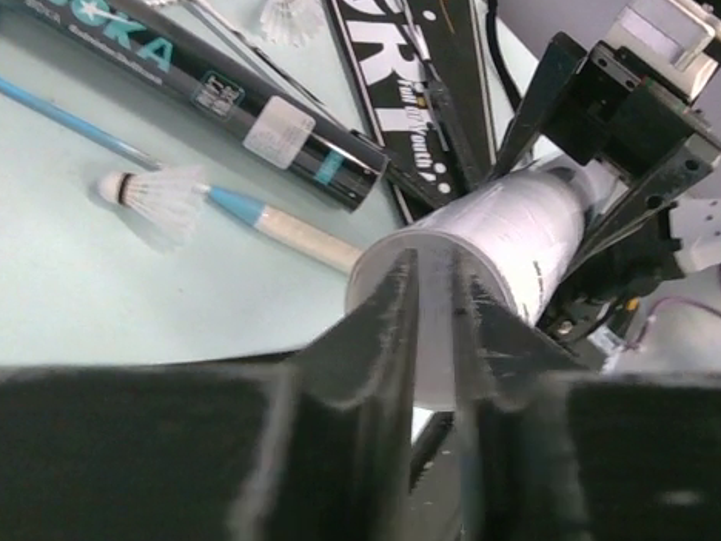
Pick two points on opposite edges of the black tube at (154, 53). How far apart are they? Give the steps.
Real size ≈ 5.5 cm
Endpoints: (139, 77), (174, 23)
Apparent size = sqrt((174 - 139)^2 + (77 - 23)^2) = 64 px
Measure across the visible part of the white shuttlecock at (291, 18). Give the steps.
Real size ≈ 5.9 cm
Endpoints: (267, 1), (313, 35)
Apparent size = sqrt((313 - 267)^2 + (35 - 1)^2) = 57 px
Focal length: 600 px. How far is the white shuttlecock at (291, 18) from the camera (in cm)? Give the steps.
Depth = focal length * real size / apparent size = 600 * 5.9 / 57 = 62.1 cm
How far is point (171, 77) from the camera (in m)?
0.50
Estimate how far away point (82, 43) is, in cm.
48.7
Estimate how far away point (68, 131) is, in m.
0.49
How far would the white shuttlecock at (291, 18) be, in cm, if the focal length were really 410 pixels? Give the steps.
Depth = focal length * real size / apparent size = 410 * 5.9 / 57 = 42.4 cm
